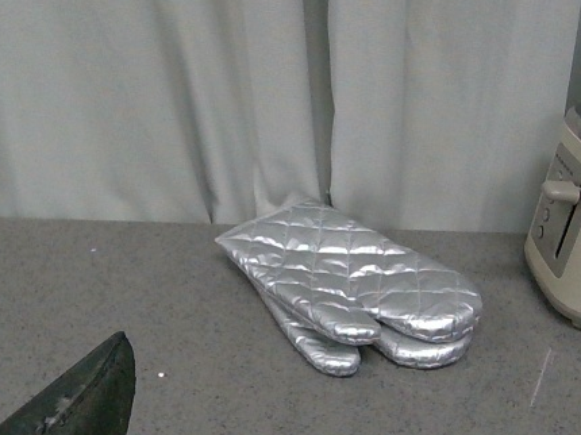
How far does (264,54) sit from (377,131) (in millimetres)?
151

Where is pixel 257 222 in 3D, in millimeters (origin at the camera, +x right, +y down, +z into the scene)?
(-38, 6, 633)

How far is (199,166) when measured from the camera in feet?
2.224

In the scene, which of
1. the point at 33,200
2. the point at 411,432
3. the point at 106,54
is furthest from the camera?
the point at 33,200

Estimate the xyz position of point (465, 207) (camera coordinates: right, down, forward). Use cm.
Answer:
(22.4, -1.3, 68.8)

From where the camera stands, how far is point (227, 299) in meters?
0.570

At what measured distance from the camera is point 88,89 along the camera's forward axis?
24.64 inches

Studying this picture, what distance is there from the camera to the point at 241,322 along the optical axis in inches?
21.26

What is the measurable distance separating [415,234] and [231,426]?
369mm

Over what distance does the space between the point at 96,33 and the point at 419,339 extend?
46.1 cm

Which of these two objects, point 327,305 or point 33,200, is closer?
point 327,305

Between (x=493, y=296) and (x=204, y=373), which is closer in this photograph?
(x=204, y=373)

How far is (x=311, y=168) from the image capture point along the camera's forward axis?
0.660 metres

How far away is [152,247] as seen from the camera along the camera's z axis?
0.655m

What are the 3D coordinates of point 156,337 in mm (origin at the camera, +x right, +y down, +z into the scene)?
(-129, 116, 518)

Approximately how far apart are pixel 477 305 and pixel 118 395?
0.449 metres

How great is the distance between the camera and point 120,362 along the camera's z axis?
3.55 inches

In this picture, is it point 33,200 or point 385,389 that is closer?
point 385,389

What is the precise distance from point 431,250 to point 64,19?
0.490 meters

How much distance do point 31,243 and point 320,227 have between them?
0.353 meters

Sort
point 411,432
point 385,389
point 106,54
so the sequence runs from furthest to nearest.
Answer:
1. point 106,54
2. point 385,389
3. point 411,432

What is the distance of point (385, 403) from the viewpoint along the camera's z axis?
44.8 centimetres

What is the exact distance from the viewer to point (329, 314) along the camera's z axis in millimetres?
480
